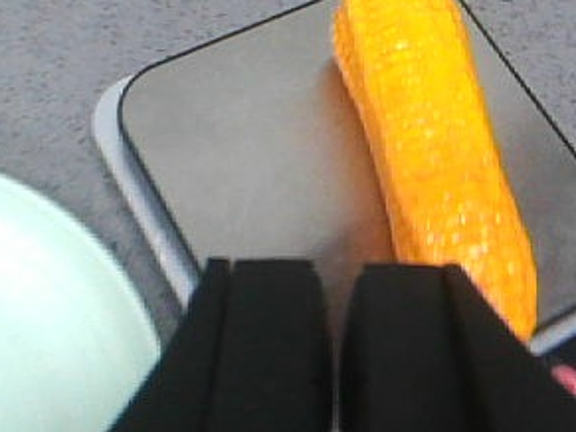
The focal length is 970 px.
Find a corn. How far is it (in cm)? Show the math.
Pixel: (402, 46)
Opposite edges: (378, 176), (494, 141)
Apparent span = √((494 - 378)² + (176 - 141)²) = 121 px
Actual span ≈ 3.6 cm
Depth = focal length × actual span / apparent span = 970 × 3.6 / 121 = 28.9 cm
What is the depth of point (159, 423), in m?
0.082
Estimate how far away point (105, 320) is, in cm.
31.3
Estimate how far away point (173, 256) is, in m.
0.314
